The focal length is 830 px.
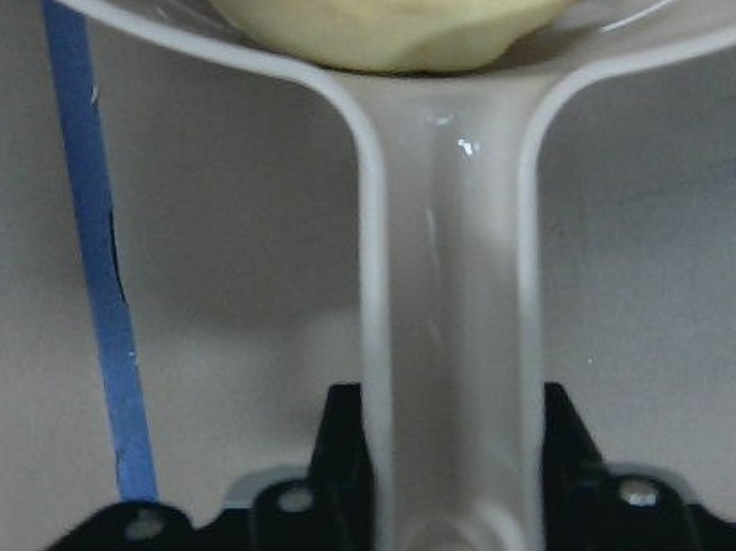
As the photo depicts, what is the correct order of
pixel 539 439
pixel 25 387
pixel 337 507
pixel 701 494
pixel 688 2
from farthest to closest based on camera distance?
pixel 701 494, pixel 25 387, pixel 688 2, pixel 539 439, pixel 337 507

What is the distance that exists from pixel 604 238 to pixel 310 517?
15.2 cm

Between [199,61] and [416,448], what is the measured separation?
12.3 centimetres

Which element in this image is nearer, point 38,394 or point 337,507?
point 337,507

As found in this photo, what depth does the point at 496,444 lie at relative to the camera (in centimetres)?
14.2

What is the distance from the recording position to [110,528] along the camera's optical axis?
105 millimetres

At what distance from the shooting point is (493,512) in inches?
5.58

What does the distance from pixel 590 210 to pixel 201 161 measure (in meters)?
0.107

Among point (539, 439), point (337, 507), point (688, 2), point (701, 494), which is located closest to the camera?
point (337, 507)

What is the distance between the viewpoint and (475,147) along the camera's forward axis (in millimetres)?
149

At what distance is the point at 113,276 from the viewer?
0.723 feet

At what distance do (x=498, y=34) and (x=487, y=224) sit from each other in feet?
0.165

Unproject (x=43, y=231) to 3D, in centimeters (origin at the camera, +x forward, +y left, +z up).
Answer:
(21.8, 8.5, 1.1)

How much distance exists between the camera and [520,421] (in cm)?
13.7

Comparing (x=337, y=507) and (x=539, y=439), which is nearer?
(x=337, y=507)

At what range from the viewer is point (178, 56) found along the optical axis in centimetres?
21.6

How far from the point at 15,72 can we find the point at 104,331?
7.1 cm

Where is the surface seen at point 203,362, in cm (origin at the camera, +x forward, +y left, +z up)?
(22.5, 4.4, -2.3)

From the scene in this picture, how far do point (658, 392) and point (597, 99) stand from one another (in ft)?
0.281

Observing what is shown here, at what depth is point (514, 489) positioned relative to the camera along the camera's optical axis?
0.138m

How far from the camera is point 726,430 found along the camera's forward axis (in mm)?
241

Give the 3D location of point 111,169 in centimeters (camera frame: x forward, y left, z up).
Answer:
(21.7, 6.7, 2.8)

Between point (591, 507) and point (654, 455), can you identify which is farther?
point (654, 455)
